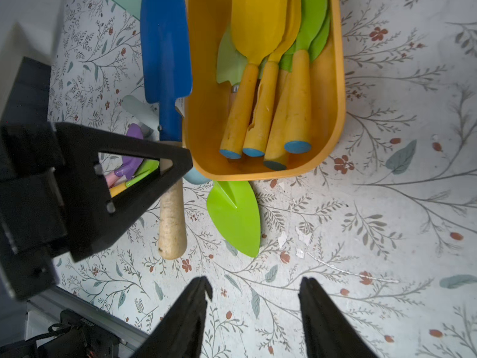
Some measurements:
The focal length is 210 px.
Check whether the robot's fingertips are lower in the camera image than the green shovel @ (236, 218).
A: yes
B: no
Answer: A: yes
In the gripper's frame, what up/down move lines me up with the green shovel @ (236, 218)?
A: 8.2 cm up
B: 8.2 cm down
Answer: B: 8.2 cm down
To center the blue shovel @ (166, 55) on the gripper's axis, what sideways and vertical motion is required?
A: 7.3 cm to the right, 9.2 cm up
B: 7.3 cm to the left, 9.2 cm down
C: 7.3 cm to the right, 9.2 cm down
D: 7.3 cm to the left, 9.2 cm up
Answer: D: 7.3 cm to the left, 9.2 cm up
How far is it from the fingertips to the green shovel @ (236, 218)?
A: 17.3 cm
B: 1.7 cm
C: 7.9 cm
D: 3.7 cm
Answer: A: 17.3 cm
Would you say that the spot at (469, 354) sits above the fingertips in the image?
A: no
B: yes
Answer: A: no
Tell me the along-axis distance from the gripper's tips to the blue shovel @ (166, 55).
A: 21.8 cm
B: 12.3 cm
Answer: B: 12.3 cm
